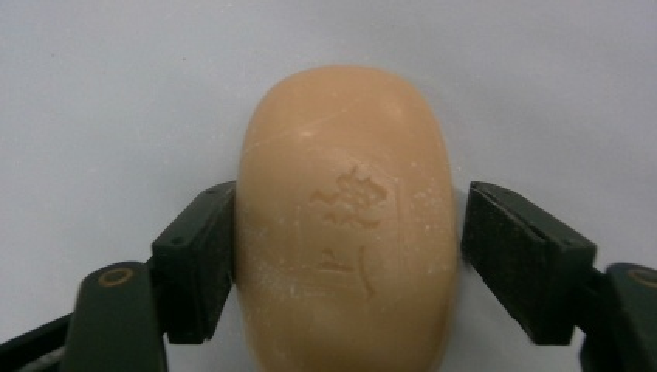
1. In this picture, how far from the camera is the surface at (x=154, y=141)?
Looks like 10.7 cm.
2. Find the depth of the surface at (x=56, y=196).
The surface at (x=56, y=196) sits about 10.6 cm away.
3. Point to the soap bar. Answer 'null' if you can't see it.
(x=346, y=216)
